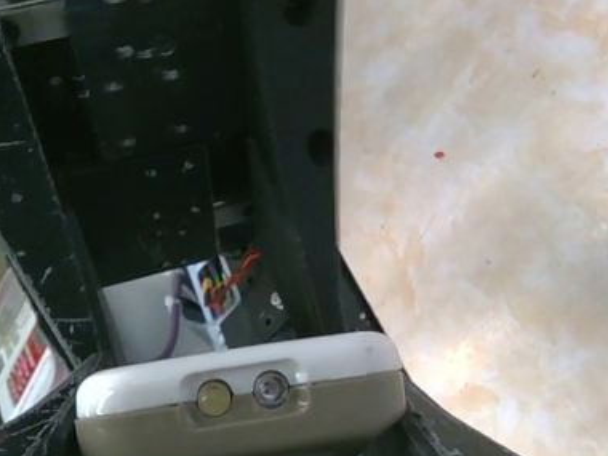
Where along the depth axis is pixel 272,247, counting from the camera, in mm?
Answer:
Its depth is about 198 millimeters.
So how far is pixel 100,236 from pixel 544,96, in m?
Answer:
It's about 0.291 meters.
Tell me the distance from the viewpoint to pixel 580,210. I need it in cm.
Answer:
36.4 centimeters.
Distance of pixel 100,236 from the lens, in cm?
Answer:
Somewhere near 18.8 centimeters.
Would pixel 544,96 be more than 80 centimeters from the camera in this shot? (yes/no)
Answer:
no
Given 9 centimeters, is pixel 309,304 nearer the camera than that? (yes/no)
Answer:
no
